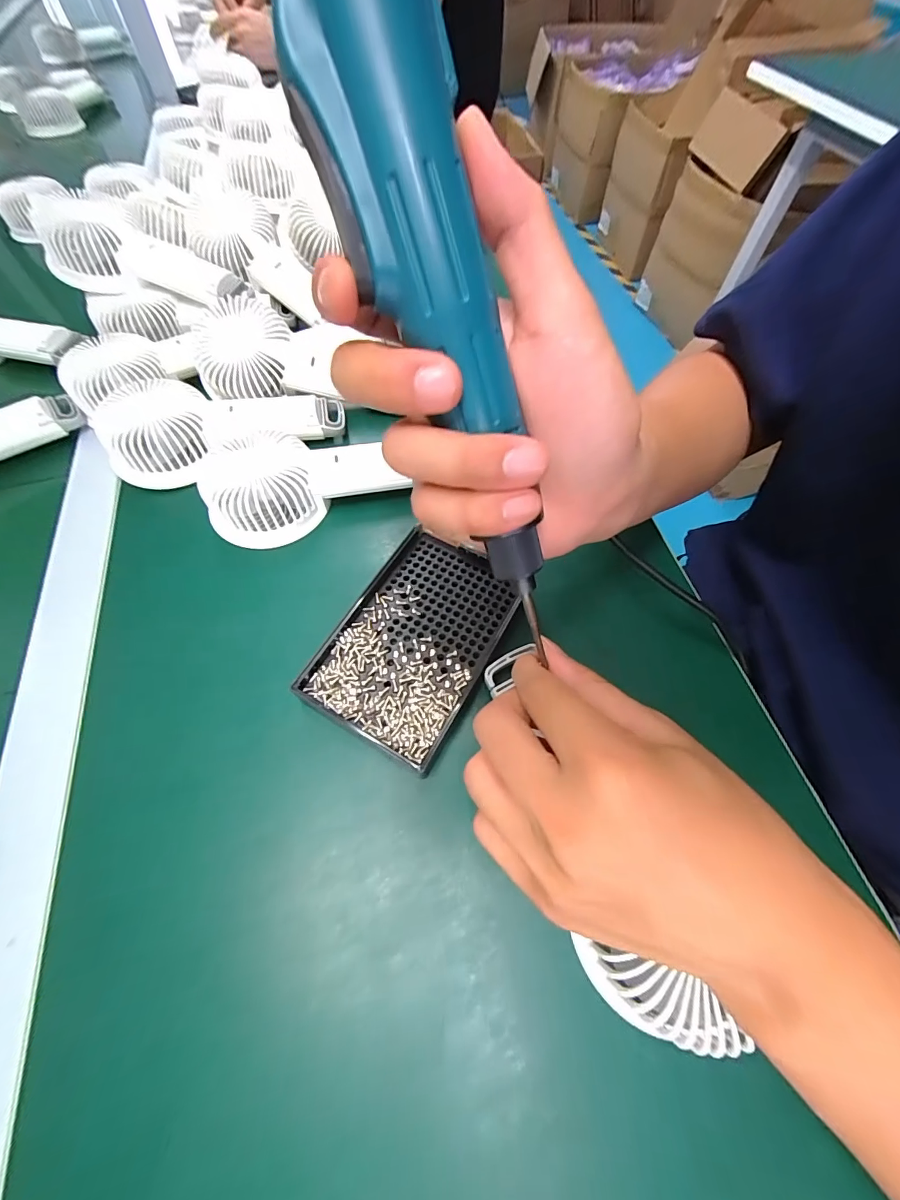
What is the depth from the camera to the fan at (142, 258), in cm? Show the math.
Edges: (34, 202), (210, 304)
Real size across the view ≈ 18.2 cm
Size in the image = √((210 - 34)² + (304 - 202)²) = 203 px
Focal length ≈ 420 px
Distance = focal length × real size / size in the image = 420 × 18.2 / 203 = 37.7 cm
